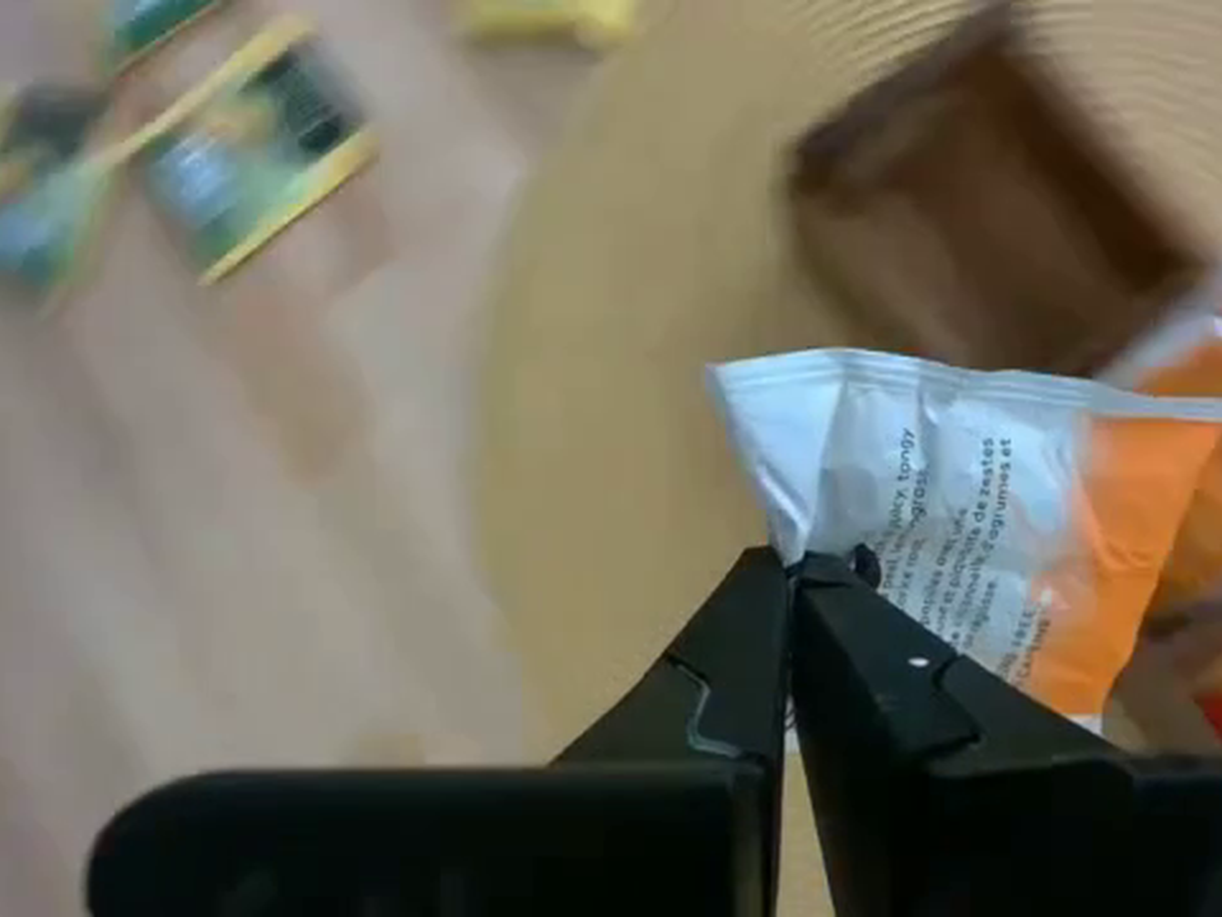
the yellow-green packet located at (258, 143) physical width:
0.081 meters.
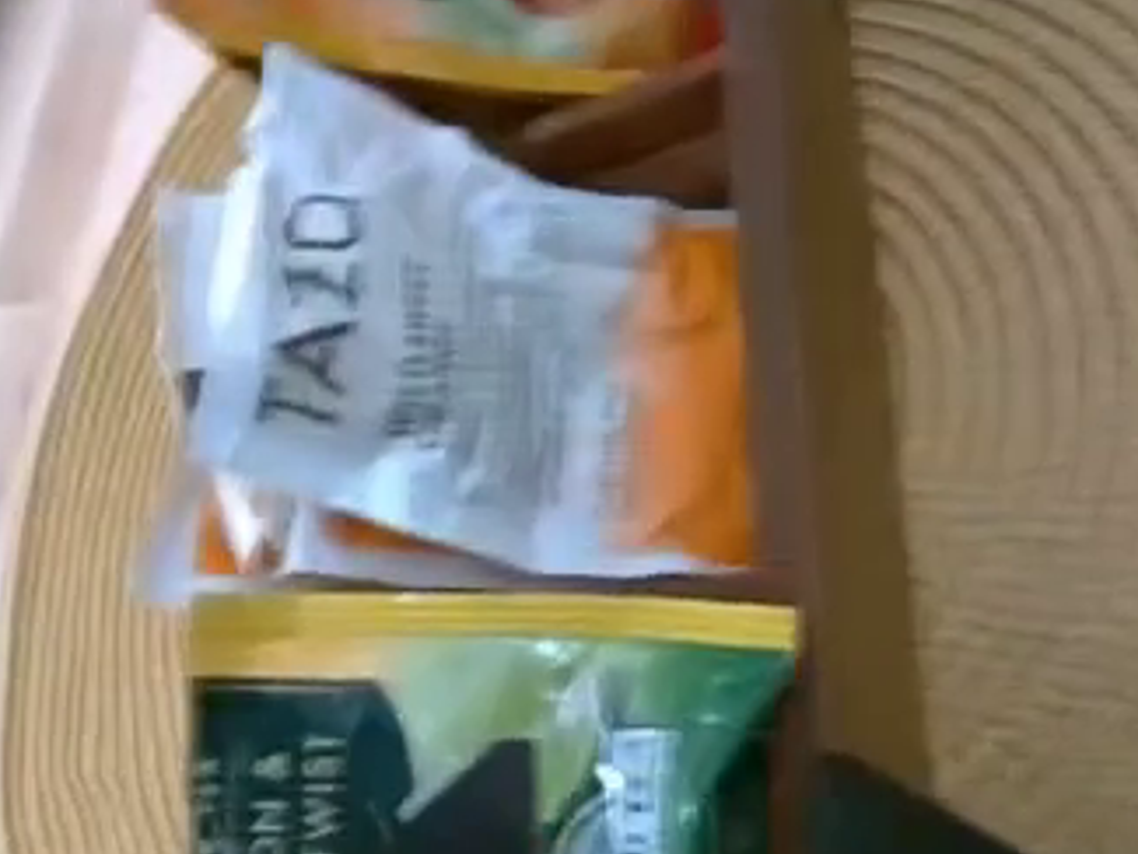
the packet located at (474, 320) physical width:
0.072 meters.
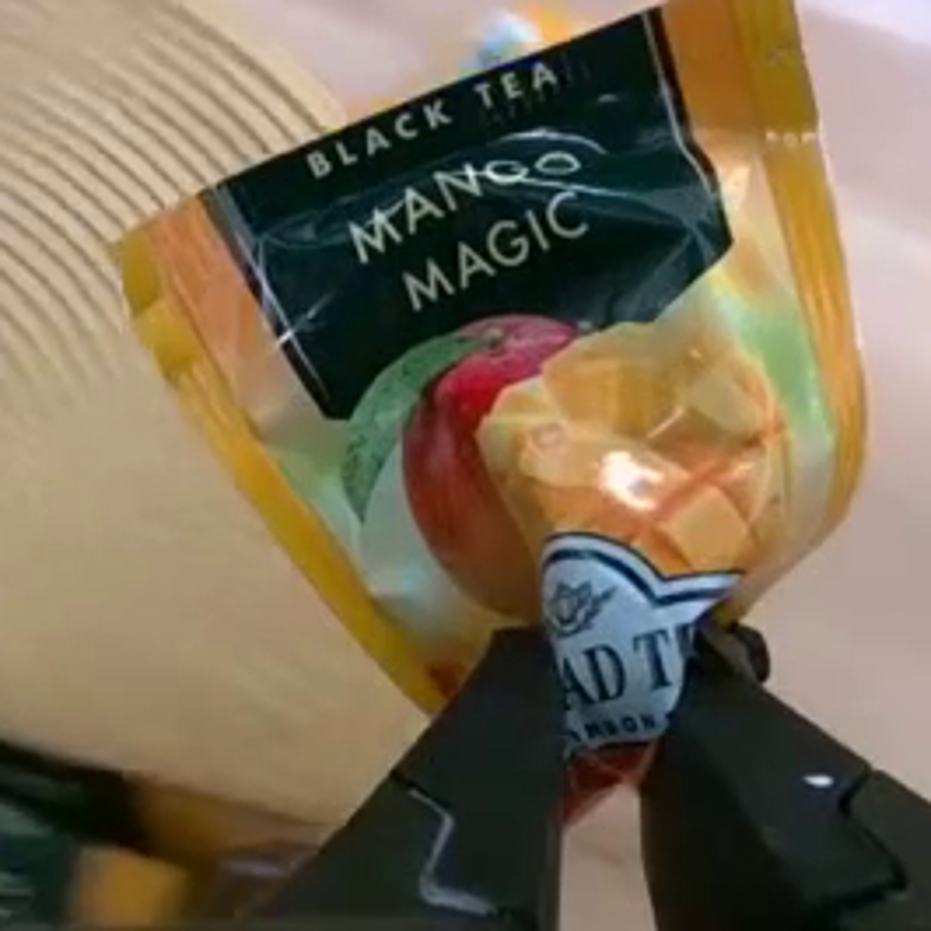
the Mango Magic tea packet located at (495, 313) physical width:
0.062 meters.
